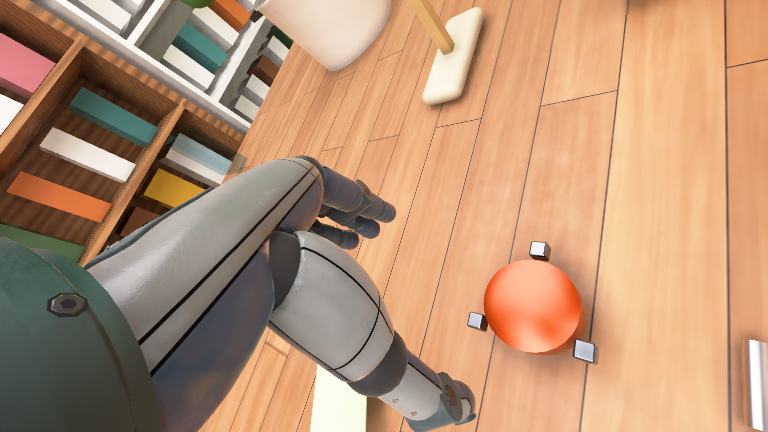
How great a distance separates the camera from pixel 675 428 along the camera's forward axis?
0.973 ft

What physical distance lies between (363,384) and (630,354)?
381 mm

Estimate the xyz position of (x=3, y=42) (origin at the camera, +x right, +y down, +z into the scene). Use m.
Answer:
(-1.749, -0.798, 1.430)

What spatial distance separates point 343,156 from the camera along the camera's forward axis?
2.963ft

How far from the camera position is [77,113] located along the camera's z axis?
1.712 metres

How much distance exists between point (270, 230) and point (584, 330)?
0.416 m

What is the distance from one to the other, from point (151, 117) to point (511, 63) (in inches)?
92.10

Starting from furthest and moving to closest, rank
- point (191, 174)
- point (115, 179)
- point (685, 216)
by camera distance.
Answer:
1. point (191, 174)
2. point (115, 179)
3. point (685, 216)

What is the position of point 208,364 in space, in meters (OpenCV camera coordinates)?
(-0.032, 0.027, 0.056)

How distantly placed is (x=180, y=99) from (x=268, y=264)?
7.019 ft

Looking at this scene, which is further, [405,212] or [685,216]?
[405,212]

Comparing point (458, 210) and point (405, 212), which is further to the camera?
point (405, 212)

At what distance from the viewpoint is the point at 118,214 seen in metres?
1.582

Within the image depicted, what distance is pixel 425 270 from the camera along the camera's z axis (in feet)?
1.819

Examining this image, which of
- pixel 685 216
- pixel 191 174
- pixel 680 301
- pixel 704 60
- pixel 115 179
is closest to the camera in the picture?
pixel 680 301

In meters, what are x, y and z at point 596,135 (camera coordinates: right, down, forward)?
(0.316, -0.120, 0.462)

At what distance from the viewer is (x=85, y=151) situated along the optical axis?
64.74 inches

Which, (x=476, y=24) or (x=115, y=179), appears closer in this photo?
(x=476, y=24)

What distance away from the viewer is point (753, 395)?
0.875 ft

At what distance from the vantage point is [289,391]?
64.2 cm

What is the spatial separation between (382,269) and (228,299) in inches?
22.33

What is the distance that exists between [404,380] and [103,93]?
103.01 inches

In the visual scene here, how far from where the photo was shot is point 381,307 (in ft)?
0.309
